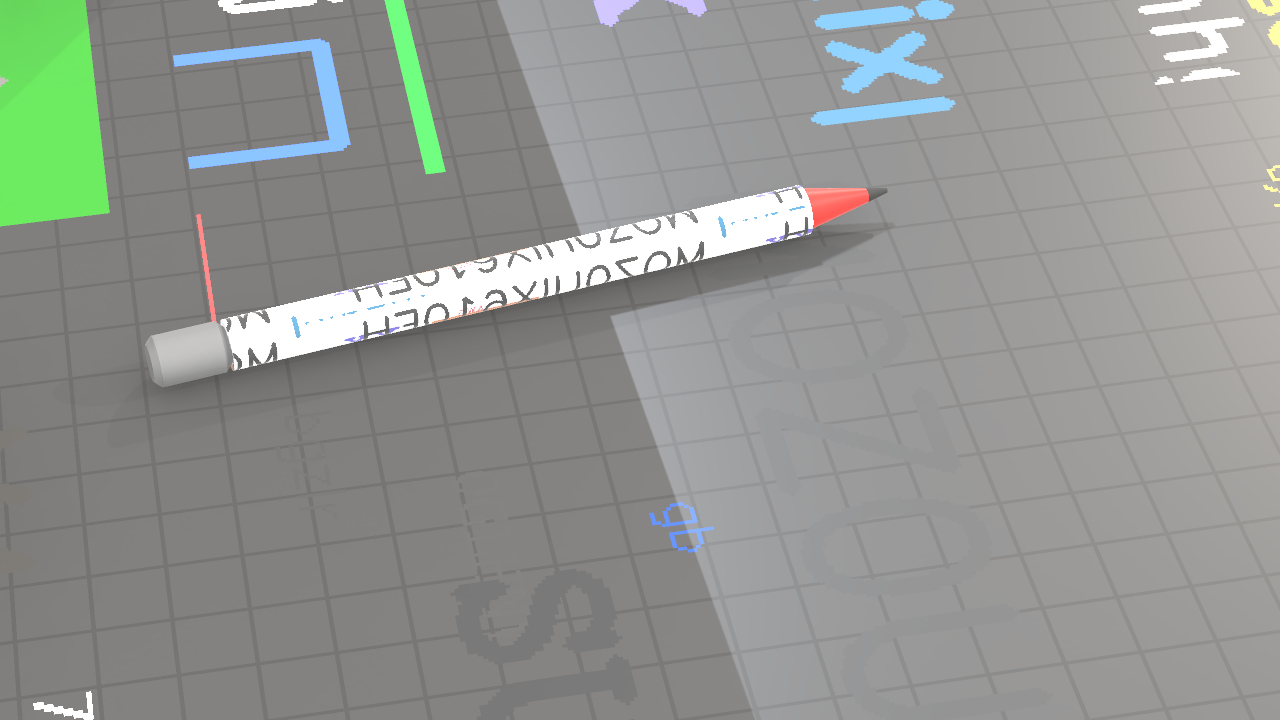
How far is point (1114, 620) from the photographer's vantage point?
409 millimetres

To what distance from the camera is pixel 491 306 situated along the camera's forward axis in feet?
1.487

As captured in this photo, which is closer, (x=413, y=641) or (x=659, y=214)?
(x=413, y=641)

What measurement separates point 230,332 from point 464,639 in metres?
0.063

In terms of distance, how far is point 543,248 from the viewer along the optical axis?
1.493ft

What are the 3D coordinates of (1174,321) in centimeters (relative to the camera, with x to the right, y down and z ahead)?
(7.5, -0.5, 45.3)

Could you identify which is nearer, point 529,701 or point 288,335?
point 529,701

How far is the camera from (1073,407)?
0.440 meters

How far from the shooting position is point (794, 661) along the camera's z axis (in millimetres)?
404

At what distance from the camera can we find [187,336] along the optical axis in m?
0.441

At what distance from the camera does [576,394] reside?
442mm

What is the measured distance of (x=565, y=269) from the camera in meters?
0.454

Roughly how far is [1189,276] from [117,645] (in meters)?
0.162

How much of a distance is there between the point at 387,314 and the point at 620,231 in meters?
0.036

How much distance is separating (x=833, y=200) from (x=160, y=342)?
10.0 cm

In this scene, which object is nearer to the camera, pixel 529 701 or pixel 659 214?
pixel 529 701

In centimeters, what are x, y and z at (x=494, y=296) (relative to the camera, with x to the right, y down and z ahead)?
(-2.0, -0.9, 45.2)

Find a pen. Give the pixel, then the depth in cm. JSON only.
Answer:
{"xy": [494, 282], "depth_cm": 45.1}
